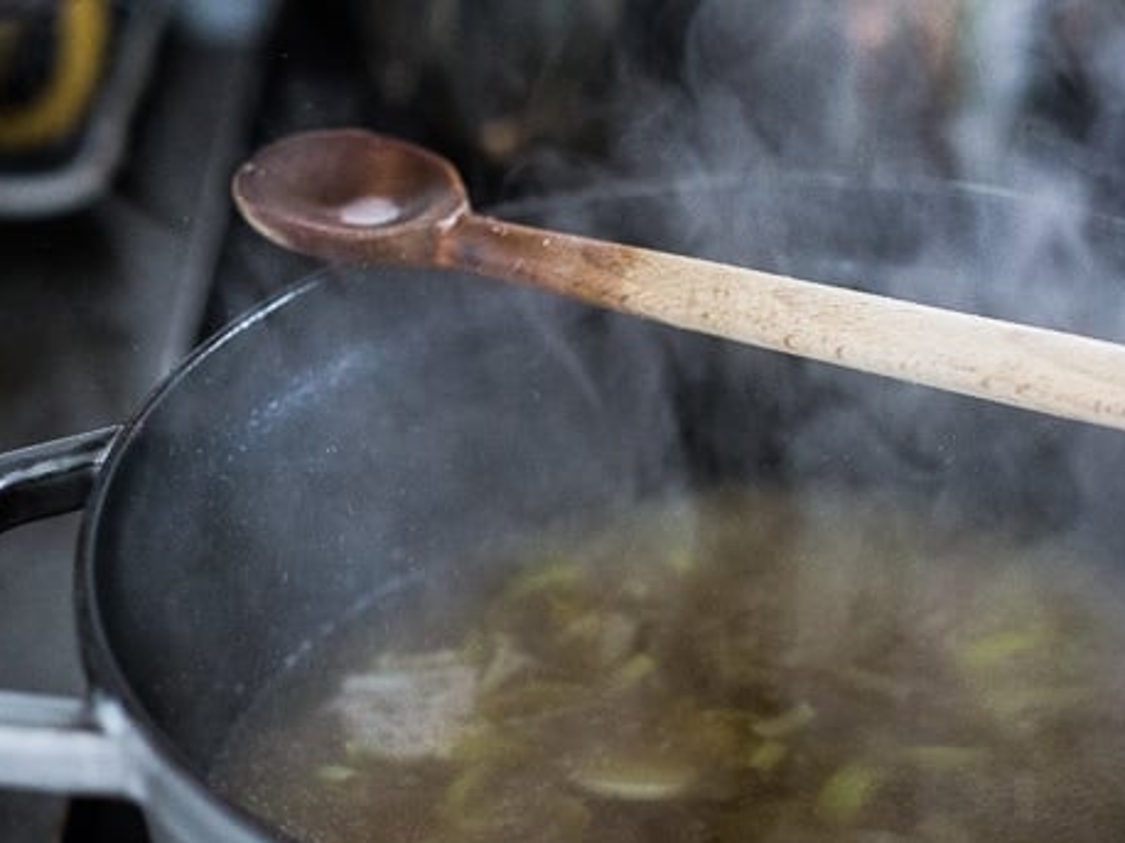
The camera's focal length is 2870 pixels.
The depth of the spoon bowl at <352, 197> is 67.2 cm.
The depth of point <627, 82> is 92.3 cm.
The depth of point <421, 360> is 70.9 cm.
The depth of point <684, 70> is 91.7 cm.
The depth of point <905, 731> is 69.1 cm.
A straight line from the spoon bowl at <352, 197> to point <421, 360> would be 5.2 cm long.
